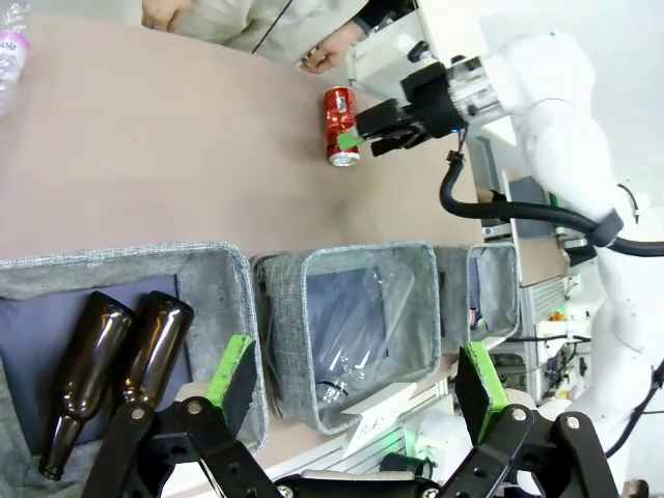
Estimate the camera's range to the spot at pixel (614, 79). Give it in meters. 1.990 meters
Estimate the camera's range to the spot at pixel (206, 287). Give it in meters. 0.388 meters
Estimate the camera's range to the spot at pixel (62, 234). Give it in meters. 0.325 meters
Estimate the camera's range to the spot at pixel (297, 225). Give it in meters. 0.547 meters
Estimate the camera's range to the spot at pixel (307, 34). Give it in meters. 0.581 meters
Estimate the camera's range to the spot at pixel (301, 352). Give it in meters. 0.409 meters
